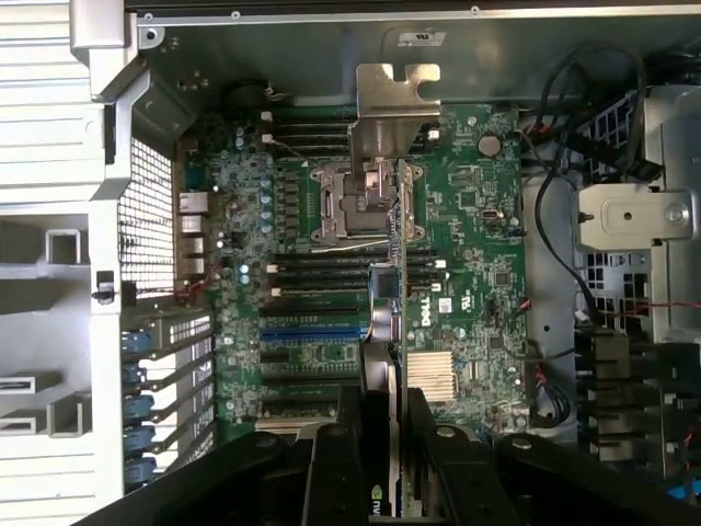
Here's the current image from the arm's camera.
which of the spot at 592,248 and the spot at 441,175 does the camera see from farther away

The spot at 441,175.

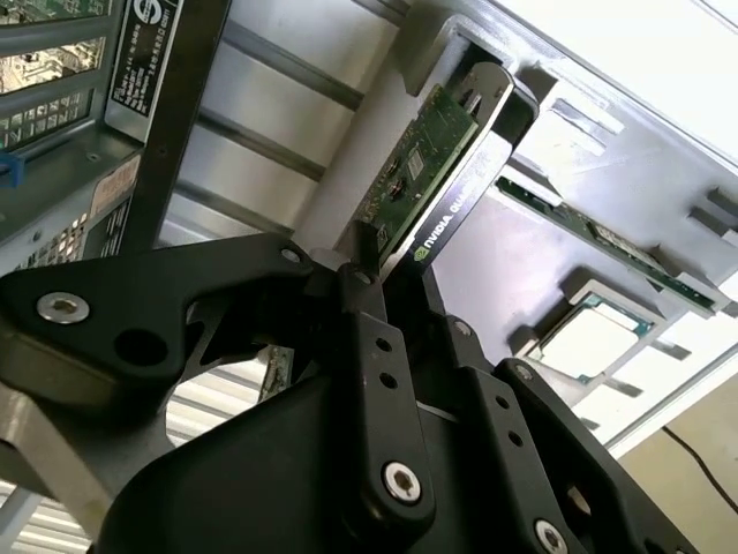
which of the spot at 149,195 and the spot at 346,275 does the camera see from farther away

The spot at 149,195.

